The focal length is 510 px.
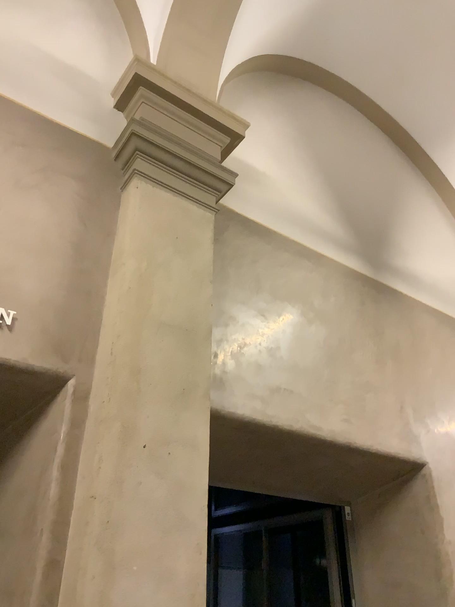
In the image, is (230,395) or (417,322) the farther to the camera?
(417,322)

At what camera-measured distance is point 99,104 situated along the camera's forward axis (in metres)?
3.18

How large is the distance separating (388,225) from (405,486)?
2.42 m

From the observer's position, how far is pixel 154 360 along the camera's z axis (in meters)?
2.35

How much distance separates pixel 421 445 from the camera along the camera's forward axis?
3562 millimetres

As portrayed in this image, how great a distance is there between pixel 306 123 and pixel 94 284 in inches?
120

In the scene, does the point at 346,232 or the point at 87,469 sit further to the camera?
the point at 346,232

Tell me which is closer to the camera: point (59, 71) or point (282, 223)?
point (59, 71)

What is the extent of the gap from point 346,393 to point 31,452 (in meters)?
2.00

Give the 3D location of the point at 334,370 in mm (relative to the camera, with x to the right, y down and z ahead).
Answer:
(721, 486, 3387)

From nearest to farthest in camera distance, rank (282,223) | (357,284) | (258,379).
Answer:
(258,379) < (282,223) < (357,284)

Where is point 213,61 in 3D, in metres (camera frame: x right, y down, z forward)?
(-0.10, -1.71, 3.67)

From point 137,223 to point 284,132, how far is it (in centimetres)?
227

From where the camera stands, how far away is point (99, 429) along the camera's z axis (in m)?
2.16

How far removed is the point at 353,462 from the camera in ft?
10.8

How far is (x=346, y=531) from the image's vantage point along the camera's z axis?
3.65 m

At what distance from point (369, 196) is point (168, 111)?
238cm

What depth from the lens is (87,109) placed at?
10.1ft

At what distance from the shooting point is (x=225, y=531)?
4.45m

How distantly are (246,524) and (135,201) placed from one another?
298 centimetres

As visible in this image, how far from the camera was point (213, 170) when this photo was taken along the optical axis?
10.4 feet

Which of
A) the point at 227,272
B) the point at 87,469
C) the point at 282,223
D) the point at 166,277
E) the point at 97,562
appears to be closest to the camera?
the point at 97,562

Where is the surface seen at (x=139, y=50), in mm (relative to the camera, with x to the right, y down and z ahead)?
(-620, -1769, 3615)
